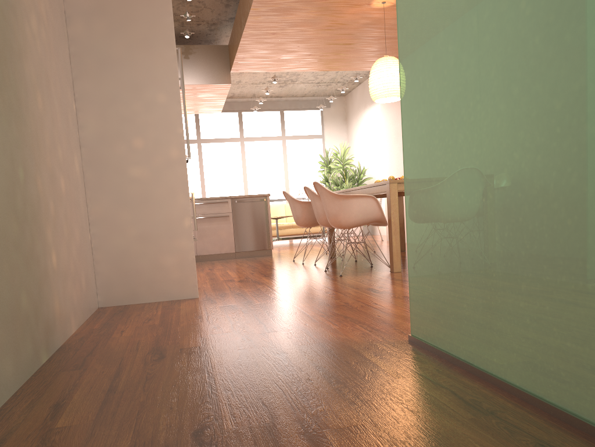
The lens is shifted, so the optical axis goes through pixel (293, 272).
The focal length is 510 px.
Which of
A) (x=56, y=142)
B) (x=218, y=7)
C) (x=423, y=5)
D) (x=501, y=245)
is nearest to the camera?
(x=501, y=245)

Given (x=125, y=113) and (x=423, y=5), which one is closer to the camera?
(x=423, y=5)

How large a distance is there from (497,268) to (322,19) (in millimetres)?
5299

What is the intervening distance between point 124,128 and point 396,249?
95.9 inches

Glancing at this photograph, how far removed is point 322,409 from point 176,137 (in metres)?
2.79

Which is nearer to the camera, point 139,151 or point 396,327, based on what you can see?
point 396,327

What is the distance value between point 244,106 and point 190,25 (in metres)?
4.75

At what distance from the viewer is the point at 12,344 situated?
189 centimetres

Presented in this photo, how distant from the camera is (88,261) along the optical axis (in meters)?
3.51

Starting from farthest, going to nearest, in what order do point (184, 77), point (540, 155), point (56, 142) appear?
point (184, 77), point (56, 142), point (540, 155)

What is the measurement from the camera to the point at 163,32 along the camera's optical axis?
3643 mm

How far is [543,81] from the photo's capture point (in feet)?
4.20

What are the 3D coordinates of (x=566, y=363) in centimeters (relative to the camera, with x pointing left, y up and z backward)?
(-69, -23, -129)

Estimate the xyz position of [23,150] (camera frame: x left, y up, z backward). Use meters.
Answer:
(1.18, 0.54, -2.25)

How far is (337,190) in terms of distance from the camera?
41.1 feet

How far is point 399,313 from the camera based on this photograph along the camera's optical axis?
9.15ft

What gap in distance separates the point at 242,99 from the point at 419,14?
11.0m

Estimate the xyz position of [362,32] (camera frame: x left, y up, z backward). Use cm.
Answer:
(-87, 304, -647)

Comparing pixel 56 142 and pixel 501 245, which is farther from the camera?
pixel 56 142

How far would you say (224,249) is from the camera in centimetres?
736

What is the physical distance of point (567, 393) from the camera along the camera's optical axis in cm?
130

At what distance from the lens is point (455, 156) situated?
1.72 meters

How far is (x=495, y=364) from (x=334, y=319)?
3.98 ft
